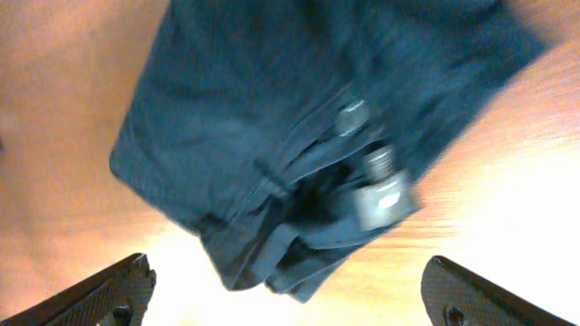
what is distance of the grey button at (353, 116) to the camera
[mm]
about 233 millimetres
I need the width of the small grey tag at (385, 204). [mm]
about 46 millimetres
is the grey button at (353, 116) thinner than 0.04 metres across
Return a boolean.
true
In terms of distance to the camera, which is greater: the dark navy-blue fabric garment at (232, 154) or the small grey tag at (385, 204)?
the dark navy-blue fabric garment
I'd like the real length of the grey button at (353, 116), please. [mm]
about 30 millimetres
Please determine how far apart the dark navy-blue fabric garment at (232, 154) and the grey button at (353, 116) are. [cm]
about 12.2 centimetres
